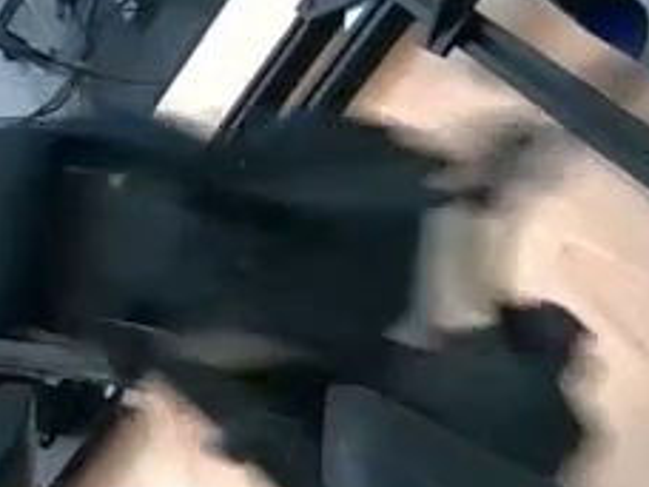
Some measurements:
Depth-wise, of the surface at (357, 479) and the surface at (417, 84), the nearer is the surface at (357, 479).
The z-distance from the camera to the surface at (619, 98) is 45.3 cm.
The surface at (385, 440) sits 9.3 cm from the camera.
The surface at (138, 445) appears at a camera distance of 62.0 cm.
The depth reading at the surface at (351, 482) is 10.2 cm.
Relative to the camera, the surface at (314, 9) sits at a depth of 60.4 cm.
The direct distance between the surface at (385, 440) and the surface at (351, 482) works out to 1.1 cm.
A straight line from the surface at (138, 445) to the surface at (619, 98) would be 36.4 cm long.
